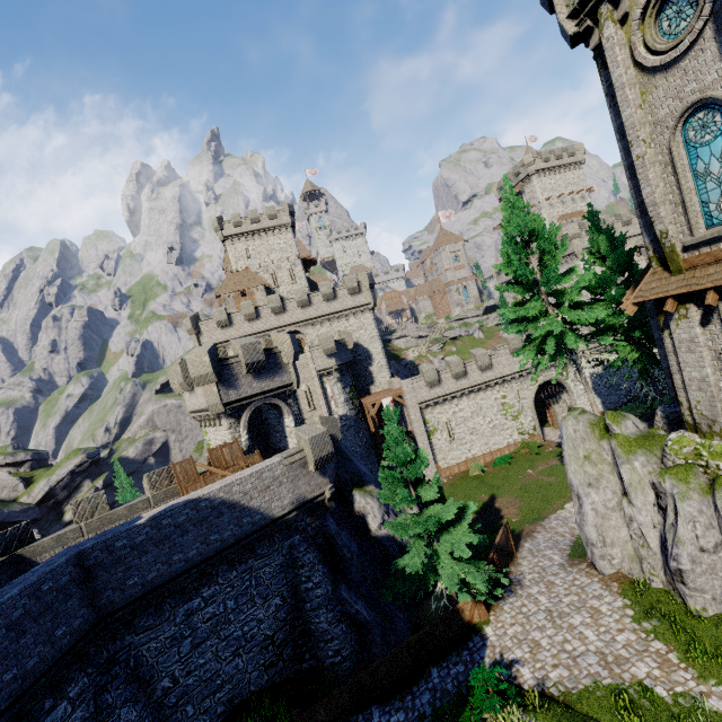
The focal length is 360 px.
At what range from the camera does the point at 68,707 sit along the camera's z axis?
11.5 meters

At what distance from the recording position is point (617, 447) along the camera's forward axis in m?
16.2

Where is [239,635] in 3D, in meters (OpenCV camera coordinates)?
(-5.38, 12.18, 16.00)

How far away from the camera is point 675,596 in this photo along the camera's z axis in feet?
43.9

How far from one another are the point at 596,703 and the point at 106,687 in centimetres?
1611

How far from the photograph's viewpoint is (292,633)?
17.5m

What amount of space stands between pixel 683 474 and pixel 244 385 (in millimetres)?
20990

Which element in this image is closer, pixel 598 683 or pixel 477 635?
pixel 598 683

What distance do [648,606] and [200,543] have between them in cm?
1759

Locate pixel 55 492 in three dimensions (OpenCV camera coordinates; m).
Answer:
(-49.24, 21.21, 58.25)

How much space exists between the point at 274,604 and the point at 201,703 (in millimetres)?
4186

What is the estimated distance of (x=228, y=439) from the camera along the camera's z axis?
2123 centimetres

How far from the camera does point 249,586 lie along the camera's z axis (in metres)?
16.6

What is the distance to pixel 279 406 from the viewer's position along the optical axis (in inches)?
925

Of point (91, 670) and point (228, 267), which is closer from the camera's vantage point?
point (91, 670)

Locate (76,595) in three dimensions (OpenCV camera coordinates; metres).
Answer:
(-9.66, 7.94, 12.24)

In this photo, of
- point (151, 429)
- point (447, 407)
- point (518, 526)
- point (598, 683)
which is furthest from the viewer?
point (151, 429)

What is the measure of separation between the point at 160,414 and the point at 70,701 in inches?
2843

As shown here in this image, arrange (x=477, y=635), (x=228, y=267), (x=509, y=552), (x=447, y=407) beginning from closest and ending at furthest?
(x=477, y=635), (x=509, y=552), (x=447, y=407), (x=228, y=267)

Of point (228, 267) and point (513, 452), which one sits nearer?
point (513, 452)

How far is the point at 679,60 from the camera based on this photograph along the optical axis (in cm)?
1145

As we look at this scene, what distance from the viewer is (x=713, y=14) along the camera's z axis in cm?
1041

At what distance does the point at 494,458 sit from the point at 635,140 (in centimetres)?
3181
